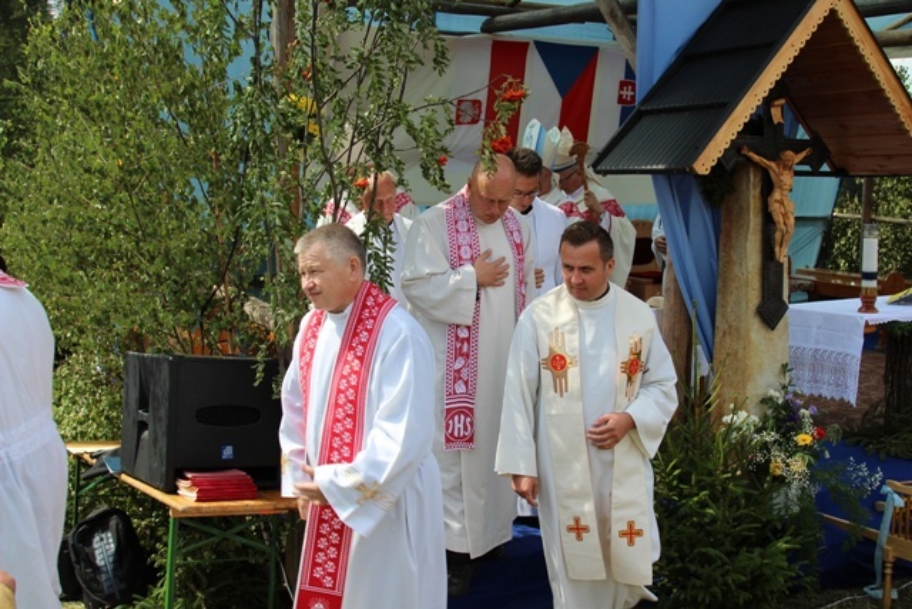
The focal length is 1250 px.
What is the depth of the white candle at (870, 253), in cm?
708.2
